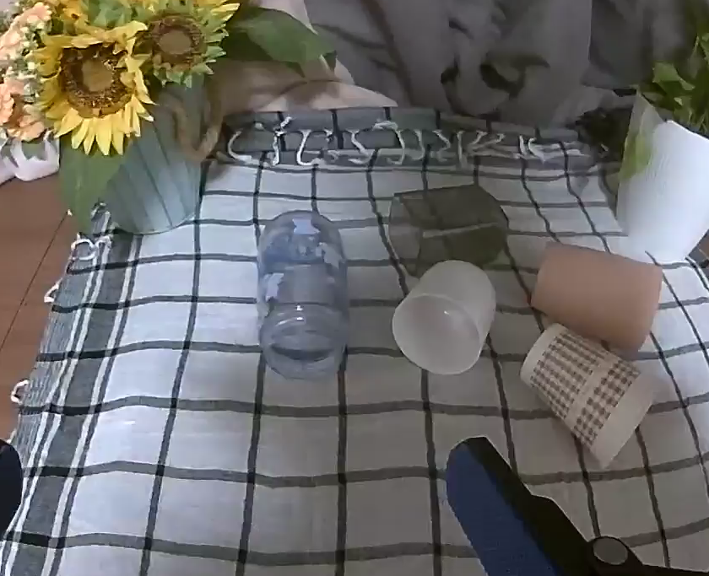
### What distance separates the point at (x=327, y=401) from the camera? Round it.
36 cm

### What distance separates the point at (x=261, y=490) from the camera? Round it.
31 cm

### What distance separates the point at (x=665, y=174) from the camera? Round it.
44 cm

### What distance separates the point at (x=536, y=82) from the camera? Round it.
52 cm

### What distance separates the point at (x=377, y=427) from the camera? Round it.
35 cm

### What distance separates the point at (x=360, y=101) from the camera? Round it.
59 cm

